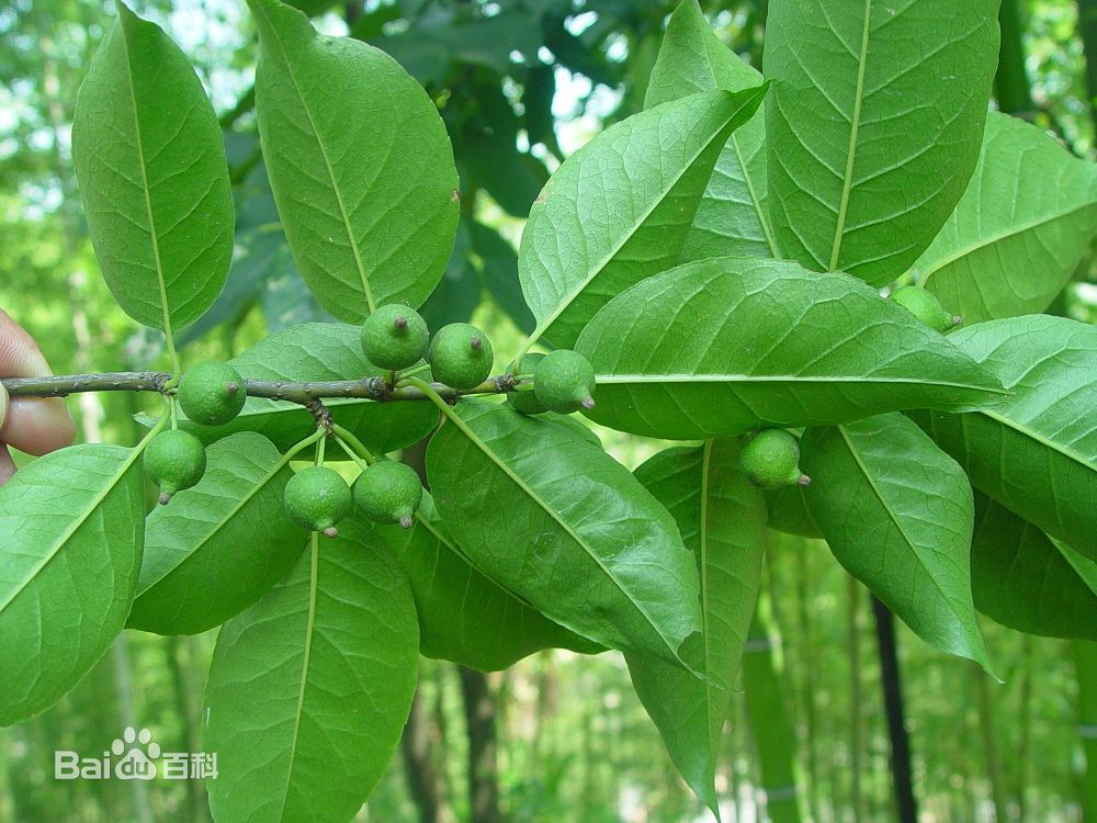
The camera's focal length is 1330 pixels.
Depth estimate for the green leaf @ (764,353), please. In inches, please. The green leaf @ (764,353) sits 10.4 inches from the camera.
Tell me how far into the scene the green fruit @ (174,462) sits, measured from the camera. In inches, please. Looking through the camera, the green fruit @ (174,462) is about 10.5 inches away.
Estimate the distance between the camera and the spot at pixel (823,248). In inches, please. As far as I can tell, the spot at pixel (823,248) is 11.7 inches from the camera.
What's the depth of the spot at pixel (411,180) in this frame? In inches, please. The spot at pixel (411,180) is at a depth of 11.6 inches.
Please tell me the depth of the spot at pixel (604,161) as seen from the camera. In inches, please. Looking through the camera, the spot at pixel (604,161) is about 11.7 inches away.
